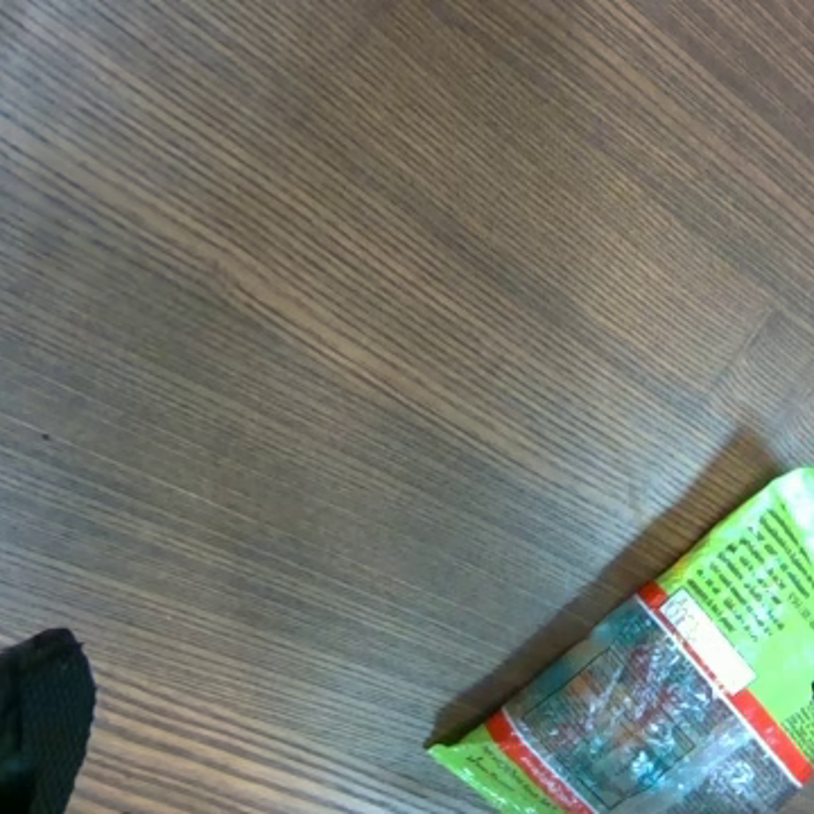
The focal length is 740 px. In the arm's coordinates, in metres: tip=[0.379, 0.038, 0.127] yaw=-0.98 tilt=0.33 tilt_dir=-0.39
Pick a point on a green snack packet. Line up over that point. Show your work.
Green snack packet: at (665, 722)
Where the gripper would land: (332, 396)
Gap right in the image ≈ 0.117 m
Gap up in the image ≈ -0.128 m
Image right, in the arm's axes = (cos(yaw), sin(yaw)) = (cos(-0.98), sin(-0.98)) = (0.557, -0.830)
Image up, in the arm's axes = (-sin(yaw), cos(yaw)) = (0.830, 0.557)
Move = gap right × image right + gap up × image up = 0.117 × (0.557, -0.830) + (-0.128) × (0.830, 0.557) = (-0.041, -0.168) m
New position = tip + move = (0.379, 0.038) + (-0.041, -0.168) = (0.338, -0.130) m
Distance to move = √((-0.041)² + (-0.168)²) = 0.173 m
Already lined up (within 0.02 m)? 0.173 ≥ 0.02, so no
